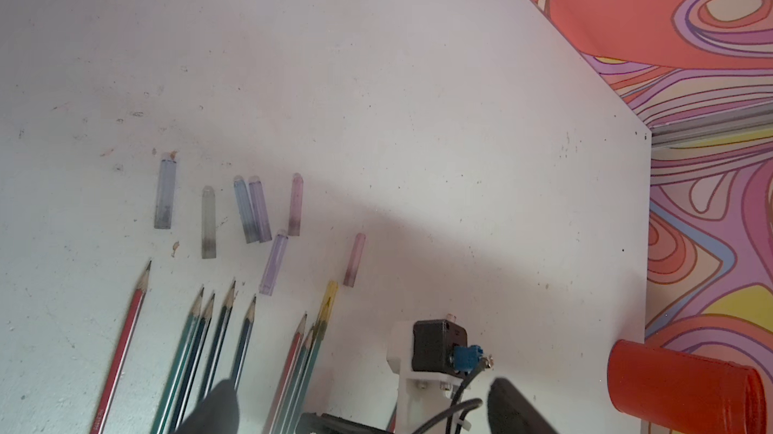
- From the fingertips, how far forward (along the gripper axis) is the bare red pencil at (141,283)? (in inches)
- 5.3in.
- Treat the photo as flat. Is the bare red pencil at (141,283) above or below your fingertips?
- Above.
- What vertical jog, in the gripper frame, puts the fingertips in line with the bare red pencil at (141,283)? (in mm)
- 74mm down.
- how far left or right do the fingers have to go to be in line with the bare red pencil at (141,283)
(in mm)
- 151mm left.
